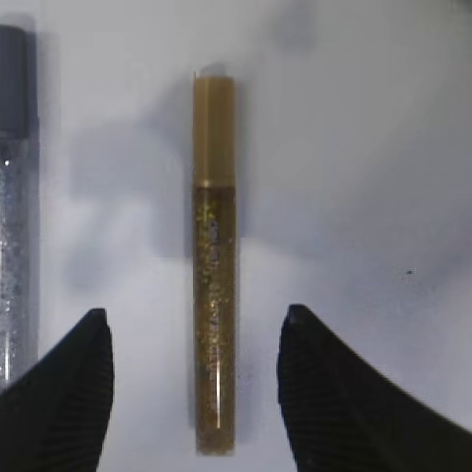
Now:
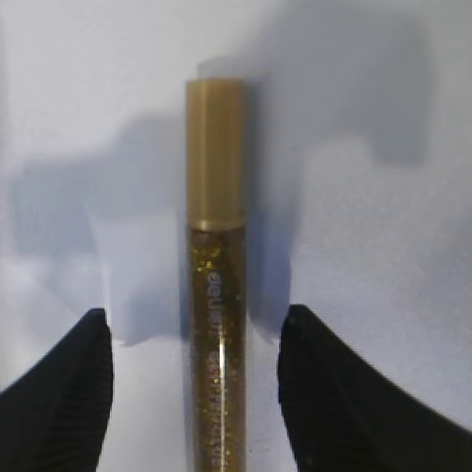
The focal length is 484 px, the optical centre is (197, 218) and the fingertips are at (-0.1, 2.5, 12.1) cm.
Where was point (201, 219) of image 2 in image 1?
[203, 179]
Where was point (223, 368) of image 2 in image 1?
[218, 297]
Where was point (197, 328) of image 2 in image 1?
[199, 265]
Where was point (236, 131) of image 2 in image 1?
[230, 113]
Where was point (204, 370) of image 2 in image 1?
[204, 298]
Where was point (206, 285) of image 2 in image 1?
[206, 229]
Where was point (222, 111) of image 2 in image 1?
[219, 102]
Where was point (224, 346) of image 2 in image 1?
[219, 278]
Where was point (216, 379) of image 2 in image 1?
[213, 305]
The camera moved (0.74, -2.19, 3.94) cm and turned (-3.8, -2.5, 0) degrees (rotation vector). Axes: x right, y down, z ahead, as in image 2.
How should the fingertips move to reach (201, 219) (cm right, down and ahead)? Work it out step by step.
In image 1: (203, 179)
Lens distortion: small
Corrected for the turn = (203, 179) rotated by (3.8, 2.5, 0) degrees = (224, 146)
Disparity in y = 146 − 219 = -73 px
Pixels from centre = 146 − 218 = -72 px
Depth = (focal length × move down − pixels from centre × move ahead) / disparity = (484 × (-2.19) − (-72) × 3.94) / (-73) = (-1059.96 − (-283.68)) / (-73) = -776.28 / (-73) = 10.6 cm
Right of the camera = (x − centre x) × depth / focal length = (201 − 197) × 10.6 / 484 = 0.1 cm
Down from the camera = (y − centre y) × depth / focal length = (219 − 218) × 10.6 / 484 = 0.0 cm
Offset = (right, down, depth) − fingertips = (0.1, 0.0, 10.6) − (-0.1, 2.5, 12.1) = (0.2, -2.5, -1.5) cm
Would the fingertips close on that exact spot? no
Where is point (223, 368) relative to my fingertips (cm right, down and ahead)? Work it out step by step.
In image 1: (218, 297)
Lens distortion: small
Corrected for the turn = (218, 297) rotated by (3.8, 2.5, 0) degrees = (239, 265)
Disparity in y = 265 − 368 = -103 px
Pixels from centre = 265 − 218 = 47 px
Depth = (focal length × move down − pixels from centre × move ahead) / disparity = (484 × (-2.19) − 47 × 3.94) / (-103) = (-1059.96 − 185.18) / (-103) = -1245.14 / (-103) = 12.1 cm
Right of the camera = (x − centre x) × depth / focal length = (223 − 197) × 12.1 / 484 = 0.6 cm
Down from the camera = (y − centre y) × depth / focal length = (368 − 218) × 12.1 / 484 = 3.8 cm
Offset = (right, down, depth) − fingertips = (0.6, 3.8, 12.1) − (-0.1, 2.5, 12.1) = (0.7, 1.3, 0.0) cm
Would the fingertips close on that exact spot? yes
